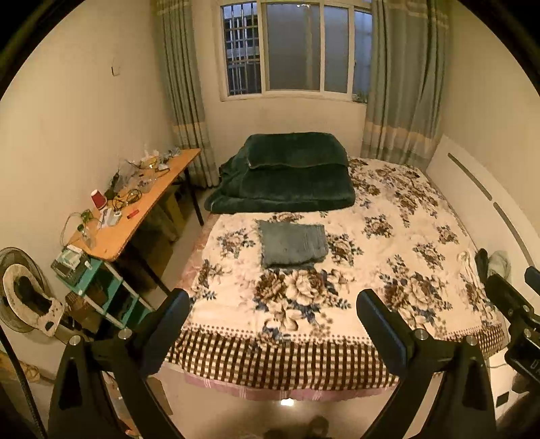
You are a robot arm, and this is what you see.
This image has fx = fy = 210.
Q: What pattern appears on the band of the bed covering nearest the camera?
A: The band has a dark brown and light checkered pattern.
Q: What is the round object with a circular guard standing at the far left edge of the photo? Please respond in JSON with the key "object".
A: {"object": "electric fan"}
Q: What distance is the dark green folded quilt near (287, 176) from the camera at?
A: 1.32 m
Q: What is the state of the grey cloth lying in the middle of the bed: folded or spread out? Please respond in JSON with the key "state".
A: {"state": "folded"}
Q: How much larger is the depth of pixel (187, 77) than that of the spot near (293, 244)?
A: 0.52 m
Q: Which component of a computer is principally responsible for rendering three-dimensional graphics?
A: The graphics processing unit (GPU)
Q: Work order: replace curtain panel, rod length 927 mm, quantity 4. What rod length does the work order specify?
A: 927 mm
